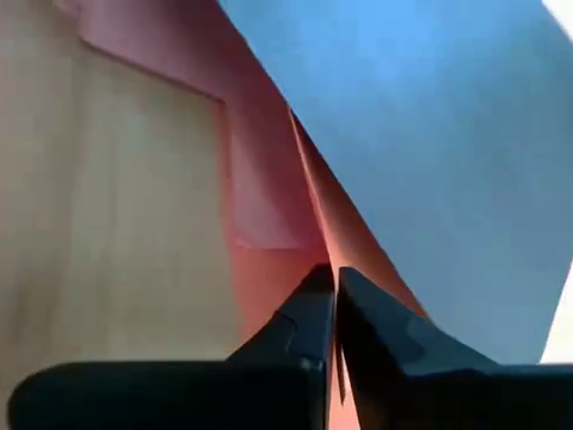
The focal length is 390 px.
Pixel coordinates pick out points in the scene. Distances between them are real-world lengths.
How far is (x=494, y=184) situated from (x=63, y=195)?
7.32 inches

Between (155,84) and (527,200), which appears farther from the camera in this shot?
(527,200)

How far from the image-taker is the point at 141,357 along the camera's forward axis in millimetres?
107

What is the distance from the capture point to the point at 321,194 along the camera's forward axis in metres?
0.14

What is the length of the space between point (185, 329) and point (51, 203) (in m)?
0.05

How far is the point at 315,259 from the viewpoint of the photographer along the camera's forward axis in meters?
0.14

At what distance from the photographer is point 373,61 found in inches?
6.46

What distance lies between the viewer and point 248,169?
13.3 centimetres

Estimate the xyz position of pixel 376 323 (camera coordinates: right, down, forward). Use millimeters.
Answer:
(17, 20, 70)

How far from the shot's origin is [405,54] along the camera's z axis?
6.87 inches

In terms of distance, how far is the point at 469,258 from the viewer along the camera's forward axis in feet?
0.56

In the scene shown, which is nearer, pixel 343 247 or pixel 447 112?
pixel 343 247

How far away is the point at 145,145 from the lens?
11.9 cm

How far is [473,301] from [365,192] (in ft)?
0.24

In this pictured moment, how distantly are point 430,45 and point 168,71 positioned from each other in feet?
0.41

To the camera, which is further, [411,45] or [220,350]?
[411,45]

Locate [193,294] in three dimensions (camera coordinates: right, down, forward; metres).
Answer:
(-0.028, 0.024, 0.117)
